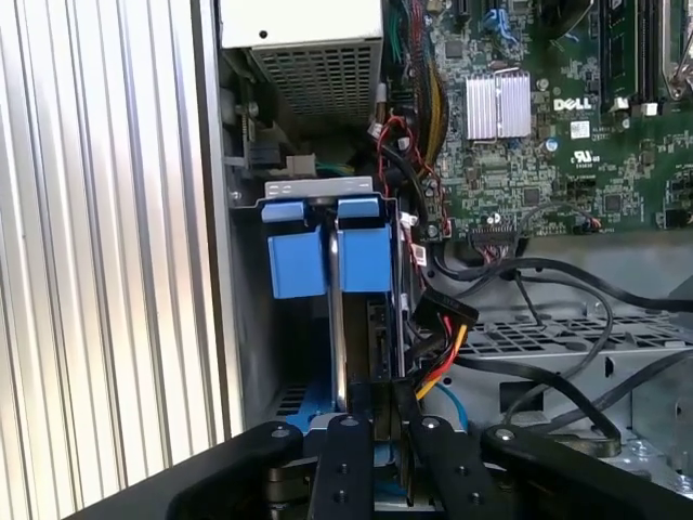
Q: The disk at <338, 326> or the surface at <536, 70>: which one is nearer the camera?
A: The disk at <338, 326>.
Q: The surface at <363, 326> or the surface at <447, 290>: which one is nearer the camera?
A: The surface at <363, 326>.
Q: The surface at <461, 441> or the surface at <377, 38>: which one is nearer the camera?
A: The surface at <461, 441>.
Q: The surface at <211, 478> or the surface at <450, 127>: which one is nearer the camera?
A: The surface at <211, 478>.
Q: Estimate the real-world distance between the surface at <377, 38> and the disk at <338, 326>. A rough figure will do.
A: 117 mm.
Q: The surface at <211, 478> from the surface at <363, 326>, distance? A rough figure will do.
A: 109 mm.
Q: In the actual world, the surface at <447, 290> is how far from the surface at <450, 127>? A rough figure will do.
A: 119 mm.
